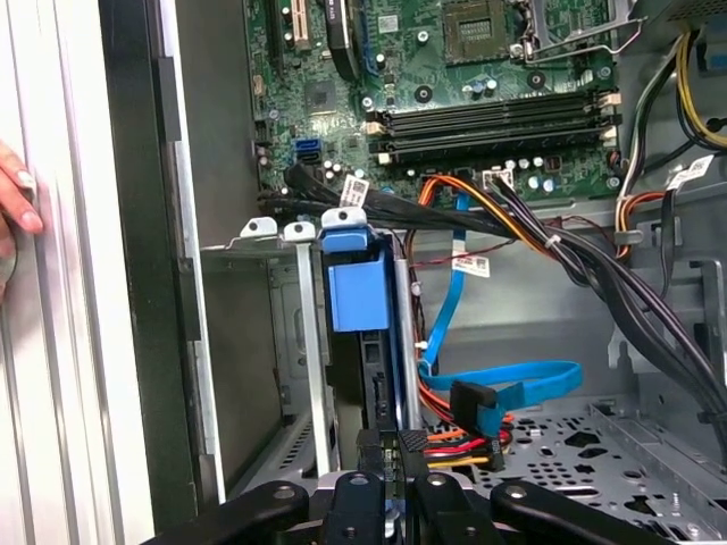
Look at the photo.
the spot at (22, 250) distance to camera	14.4 inches
deeper of the spot at (479, 214) and the spot at (23, 228)	the spot at (23, 228)
farther from viewpoint the spot at (509, 75) vs the spot at (19, 137)	the spot at (19, 137)
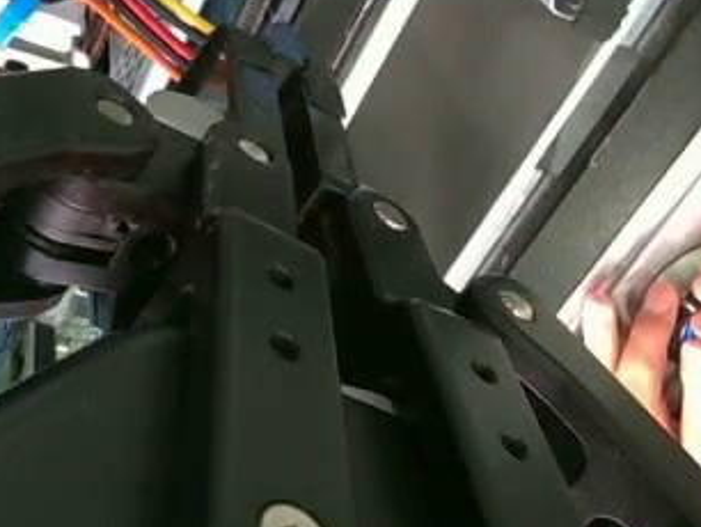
the spot at (51, 106) distance to camera	3.9 inches
deeper of the spot at (576, 21) and the spot at (232, 182)	the spot at (576, 21)
farther from viewpoint the spot at (46, 159) vs the spot at (152, 99)	the spot at (152, 99)
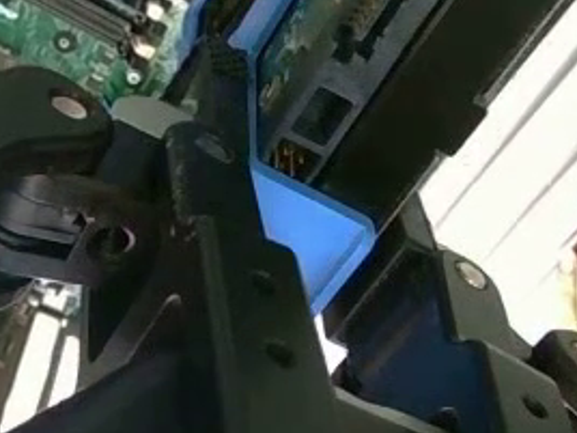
the spot at (507, 1) distance to camera	4.4 inches
farther from viewpoint the spot at (255, 276) vs the spot at (371, 16)	the spot at (371, 16)
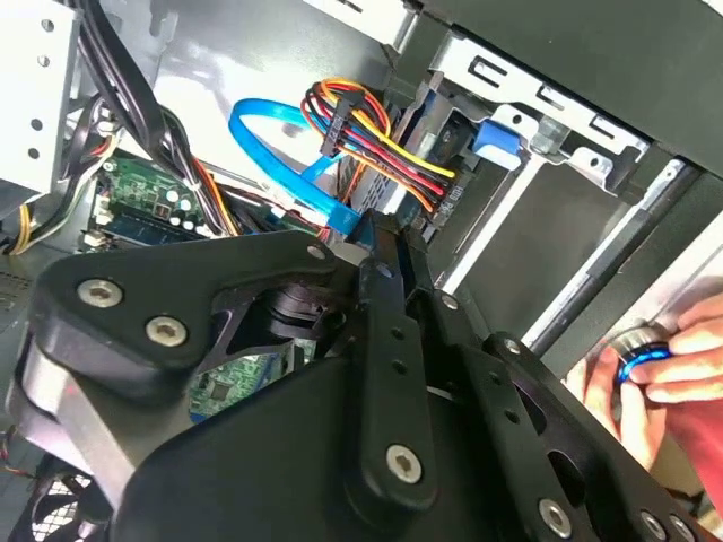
the spot at (638, 267) distance to camera	6.7 inches
farther from viewpoint the spot at (245, 181) vs the spot at (322, 352)	the spot at (245, 181)
